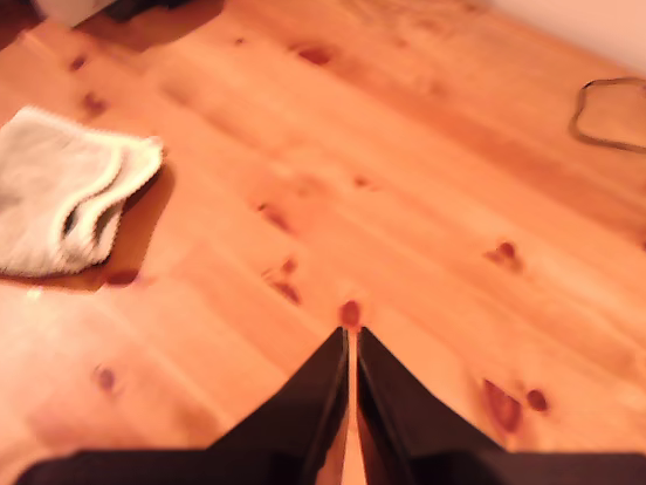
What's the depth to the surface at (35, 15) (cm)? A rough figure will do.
about 65cm

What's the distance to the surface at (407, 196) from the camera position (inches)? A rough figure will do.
about 20in

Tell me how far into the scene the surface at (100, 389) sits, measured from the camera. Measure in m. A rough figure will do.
about 0.40m

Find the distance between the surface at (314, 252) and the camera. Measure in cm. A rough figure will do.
about 46cm

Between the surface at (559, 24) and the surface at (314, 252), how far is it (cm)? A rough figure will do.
about 43cm

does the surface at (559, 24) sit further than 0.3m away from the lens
yes

